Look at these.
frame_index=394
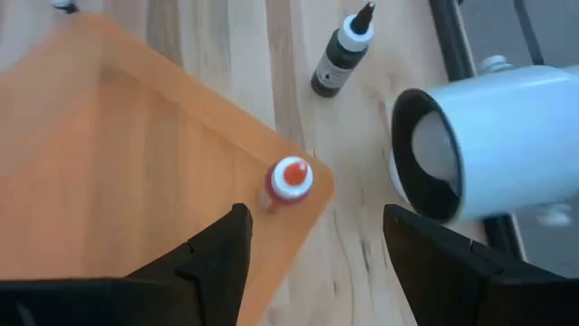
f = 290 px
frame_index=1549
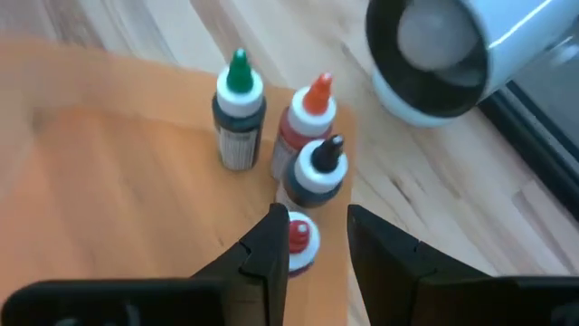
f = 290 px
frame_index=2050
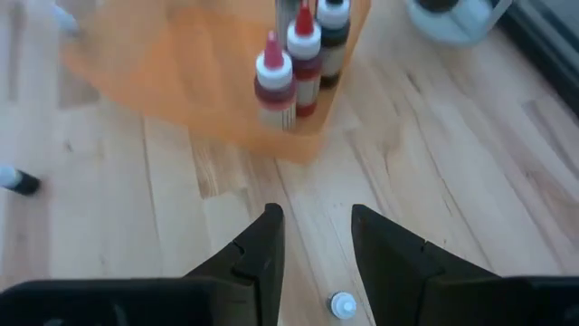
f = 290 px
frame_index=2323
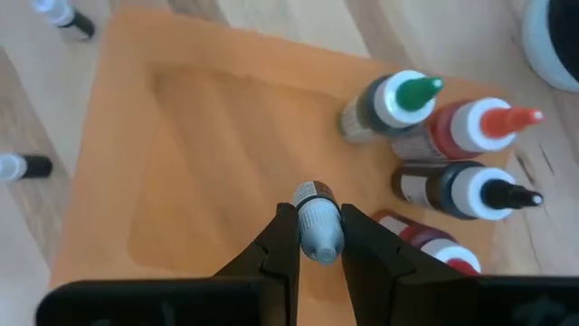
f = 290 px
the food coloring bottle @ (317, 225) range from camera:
9.1 cm.
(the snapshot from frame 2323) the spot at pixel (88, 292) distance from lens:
3.6 cm.
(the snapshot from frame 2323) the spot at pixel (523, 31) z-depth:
24.7 cm.
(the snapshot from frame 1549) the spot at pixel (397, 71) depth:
24.5 cm.
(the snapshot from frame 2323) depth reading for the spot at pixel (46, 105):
22.8 cm.
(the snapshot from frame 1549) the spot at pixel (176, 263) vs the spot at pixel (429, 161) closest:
The spot at pixel (176, 263).
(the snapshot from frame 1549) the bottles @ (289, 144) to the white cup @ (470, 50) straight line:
13.7 cm.
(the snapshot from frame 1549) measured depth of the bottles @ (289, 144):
18.8 cm.
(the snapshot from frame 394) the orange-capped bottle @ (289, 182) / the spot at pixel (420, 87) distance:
25.3 cm.
